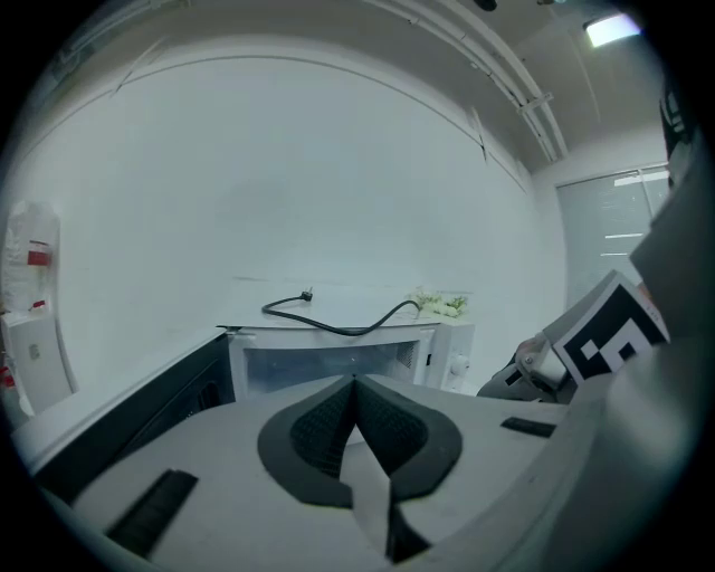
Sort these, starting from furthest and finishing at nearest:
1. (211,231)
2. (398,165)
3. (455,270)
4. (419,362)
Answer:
(455,270) > (398,165) > (211,231) > (419,362)

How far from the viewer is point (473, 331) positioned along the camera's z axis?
1.021ft

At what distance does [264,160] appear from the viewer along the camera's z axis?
448 millimetres

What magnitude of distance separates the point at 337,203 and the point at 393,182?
27.1 cm

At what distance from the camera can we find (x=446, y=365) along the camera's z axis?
29.0cm

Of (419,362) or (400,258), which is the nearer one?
(419,362)

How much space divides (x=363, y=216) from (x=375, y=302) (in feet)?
1.036

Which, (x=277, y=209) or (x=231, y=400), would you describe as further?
(x=277, y=209)

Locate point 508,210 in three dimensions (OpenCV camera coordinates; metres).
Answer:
(1.235, -0.623, 1.046)

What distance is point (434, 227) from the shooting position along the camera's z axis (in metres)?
0.706

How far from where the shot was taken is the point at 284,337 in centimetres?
20.7

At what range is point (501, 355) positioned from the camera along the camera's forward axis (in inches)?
31.45

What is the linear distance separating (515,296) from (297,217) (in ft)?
5.363

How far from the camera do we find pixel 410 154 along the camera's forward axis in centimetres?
65.7

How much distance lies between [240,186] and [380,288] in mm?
595

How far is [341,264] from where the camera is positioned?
1.832 feet

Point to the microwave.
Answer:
[336, 361]

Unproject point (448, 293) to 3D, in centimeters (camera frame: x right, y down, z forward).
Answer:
(43.0, 3.4, 75.0)
